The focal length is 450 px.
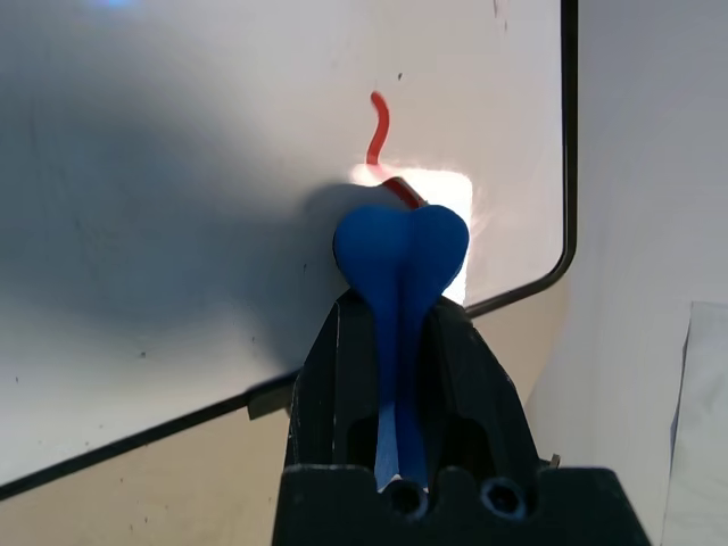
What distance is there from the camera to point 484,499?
0.200 ft

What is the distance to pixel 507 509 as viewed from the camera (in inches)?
2.49

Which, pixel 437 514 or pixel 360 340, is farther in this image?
pixel 360 340

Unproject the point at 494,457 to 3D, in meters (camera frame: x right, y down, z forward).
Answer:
(0.022, 0.029, 0.071)

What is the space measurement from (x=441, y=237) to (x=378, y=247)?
1.5 cm

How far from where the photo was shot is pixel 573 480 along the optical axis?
6.5cm

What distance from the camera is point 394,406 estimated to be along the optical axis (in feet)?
0.343

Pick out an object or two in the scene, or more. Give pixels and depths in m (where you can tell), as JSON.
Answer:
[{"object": "red squiggle", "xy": [381, 122]}, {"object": "blue eraser", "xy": [402, 253], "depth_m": 0.105}]

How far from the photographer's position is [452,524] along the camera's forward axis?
5.8 cm

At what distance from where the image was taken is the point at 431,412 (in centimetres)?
8.9

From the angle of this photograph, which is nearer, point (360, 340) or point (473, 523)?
point (473, 523)

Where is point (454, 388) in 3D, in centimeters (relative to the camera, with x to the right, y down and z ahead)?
(1.8, 2.1, 8.2)

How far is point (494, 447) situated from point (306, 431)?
0.102ft

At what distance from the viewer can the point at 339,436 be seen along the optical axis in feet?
0.239

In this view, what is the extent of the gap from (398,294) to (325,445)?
0.043 meters

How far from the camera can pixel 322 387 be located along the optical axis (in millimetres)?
83
